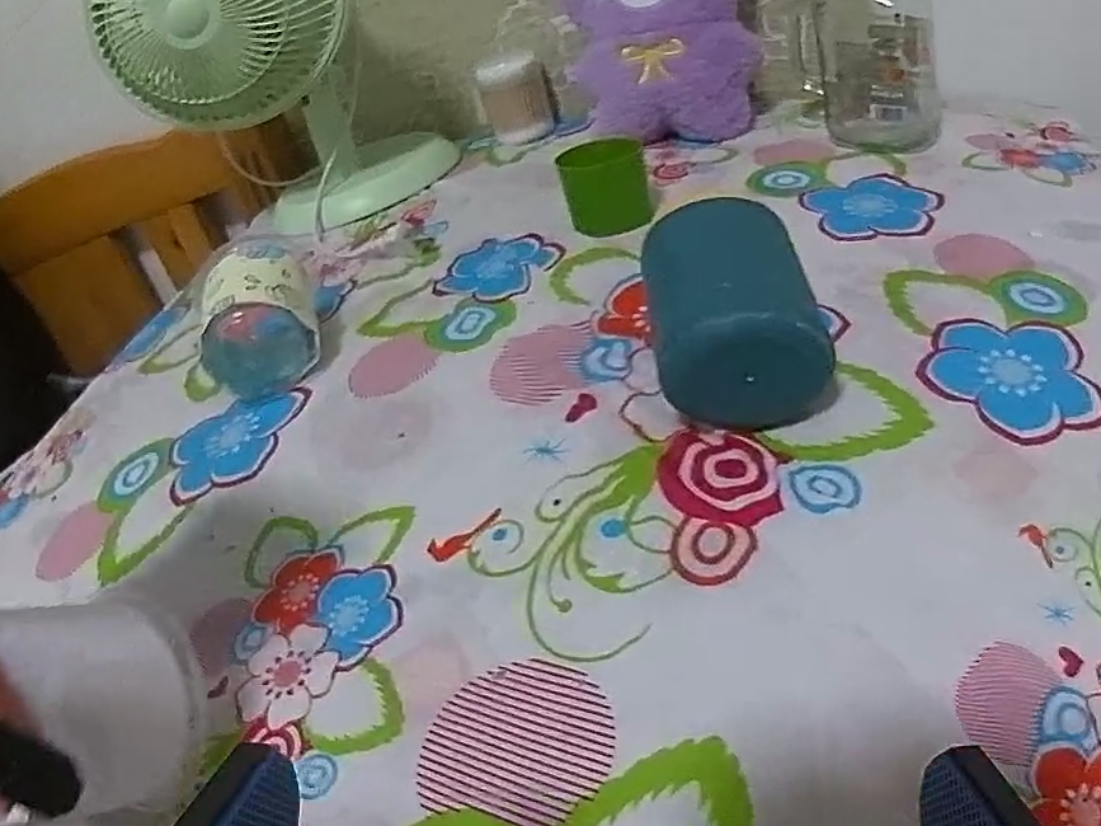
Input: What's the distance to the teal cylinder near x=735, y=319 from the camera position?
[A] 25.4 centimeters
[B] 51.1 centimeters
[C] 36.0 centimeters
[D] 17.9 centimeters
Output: A
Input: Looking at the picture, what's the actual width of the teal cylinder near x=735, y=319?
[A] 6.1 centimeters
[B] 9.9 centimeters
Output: A
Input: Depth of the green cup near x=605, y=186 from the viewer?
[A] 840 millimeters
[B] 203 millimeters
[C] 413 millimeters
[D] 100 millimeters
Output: C
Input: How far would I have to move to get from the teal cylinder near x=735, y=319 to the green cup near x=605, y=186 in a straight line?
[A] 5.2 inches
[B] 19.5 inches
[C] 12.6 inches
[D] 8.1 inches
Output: D
